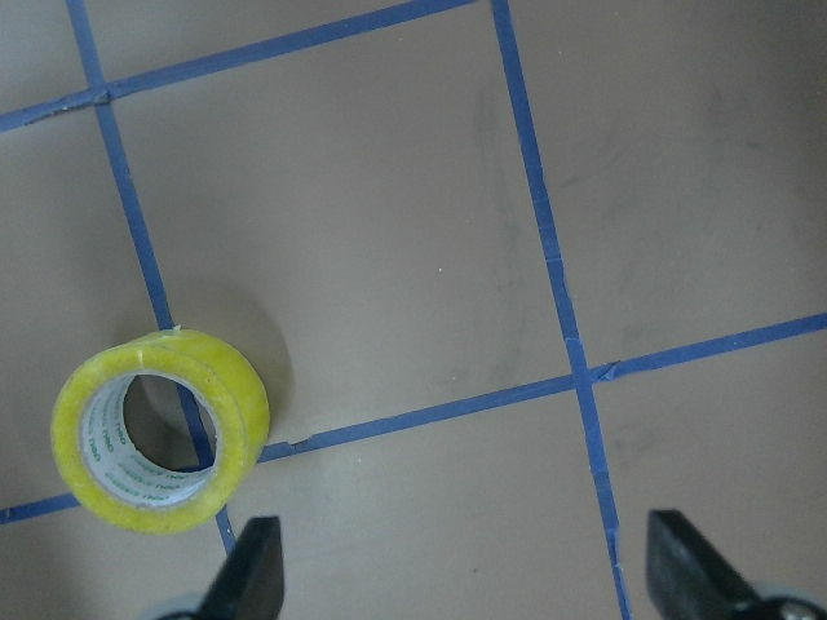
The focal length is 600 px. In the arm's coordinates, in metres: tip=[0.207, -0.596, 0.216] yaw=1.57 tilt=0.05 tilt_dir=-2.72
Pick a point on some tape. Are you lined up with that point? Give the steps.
Tape: pixel (131, 491)
Spot straight below the gripper: (443, 379)
Gap right in the picture ≈ -0.188 m
Gap up in the picture ≈ -0.057 m
Picture right, in the arm's axes = (cos(yaw), sin(yaw)) = (cos(1.57), sin(1.57)) = (0.001, 1.000)
Picture up, in the arm's axes = (-sin(yaw), cos(yaw)) = (-1.000, 0.001)
Move = gap right × picture right + gap up × picture up = -0.188 × (0.001, 1.000) + (-0.057) × (-1.000, 0.001) = (0.057, -0.188) m
Goal = tip + move = (0.207, -0.596) + (0.057, -0.188) = (0.264, -0.784) m
Length of the move = √(0.057² + (-0.188)²) = 0.196 m
Lined up (within 0.02 m)? 0.196 ≥ 0.02, so no
